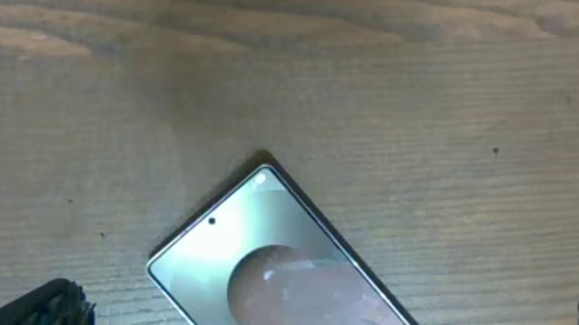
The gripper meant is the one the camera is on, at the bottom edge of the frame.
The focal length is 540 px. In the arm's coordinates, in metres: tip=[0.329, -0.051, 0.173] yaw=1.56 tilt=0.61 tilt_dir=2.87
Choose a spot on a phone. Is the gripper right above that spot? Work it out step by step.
Phone: pixel (272, 289)
Spot straight below the gripper: (272, 238)
Gap right in the image ≈ 0.000 m
Gap up in the image ≈ -0.024 m
Image right, in the arm's axes = (cos(yaw), sin(yaw)) = (cos(1.56), sin(1.56)) = (0.011, 1.000)
Image up, in the arm's axes = (-sin(yaw), cos(yaw)) = (-1.000, 0.011)
Move = gap right * image right + gap up * image up = 0.000 * (0.011, 1.000) + (-0.024) * (-1.000, 0.011) = (0.024, 0.000) m
Target = tip + move = (0.329, -0.051) + (0.024, 0.000) = (0.353, -0.051) m
Distance to move = sqrt(0.024^2 + 0.000^2) = 0.024 m
Lined up (within 0.02 m)? 0.024 >= 0.02, so no
